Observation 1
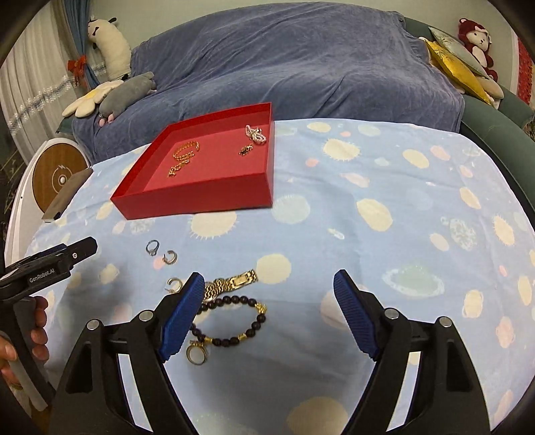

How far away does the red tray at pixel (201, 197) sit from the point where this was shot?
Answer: 23.6 cm
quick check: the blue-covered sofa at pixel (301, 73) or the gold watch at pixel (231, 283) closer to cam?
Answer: the gold watch
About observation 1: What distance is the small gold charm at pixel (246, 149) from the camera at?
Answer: 33.3 cm
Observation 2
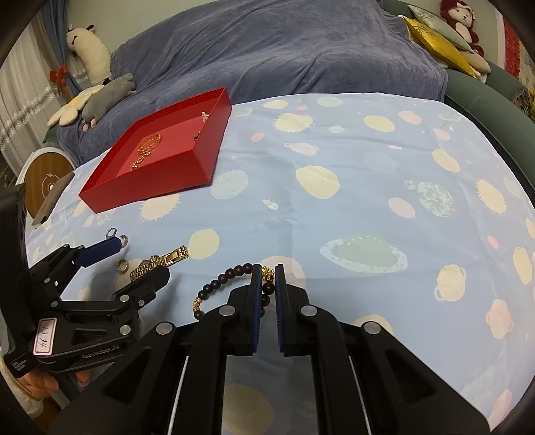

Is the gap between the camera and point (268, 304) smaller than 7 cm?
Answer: no
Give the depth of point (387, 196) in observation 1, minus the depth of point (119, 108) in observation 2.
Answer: -56.5 cm
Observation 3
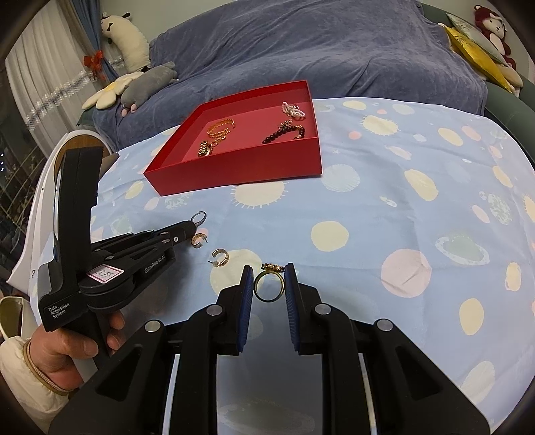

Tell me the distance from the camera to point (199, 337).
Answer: 6.1 cm
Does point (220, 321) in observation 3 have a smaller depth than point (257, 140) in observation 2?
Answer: yes
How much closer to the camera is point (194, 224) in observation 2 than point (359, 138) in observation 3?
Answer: 5.4 cm
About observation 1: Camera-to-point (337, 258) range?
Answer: 19.0 cm
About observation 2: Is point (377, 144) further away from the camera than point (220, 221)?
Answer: yes
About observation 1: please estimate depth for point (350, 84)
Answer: 65.4 cm
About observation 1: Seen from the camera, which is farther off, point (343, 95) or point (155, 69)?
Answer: point (155, 69)
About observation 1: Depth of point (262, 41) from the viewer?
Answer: 84.5 cm
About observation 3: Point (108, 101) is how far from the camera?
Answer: 84.9 cm
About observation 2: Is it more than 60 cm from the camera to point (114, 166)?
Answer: no
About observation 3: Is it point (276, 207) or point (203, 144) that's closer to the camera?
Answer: point (276, 207)
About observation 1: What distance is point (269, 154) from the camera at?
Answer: 24.9 cm
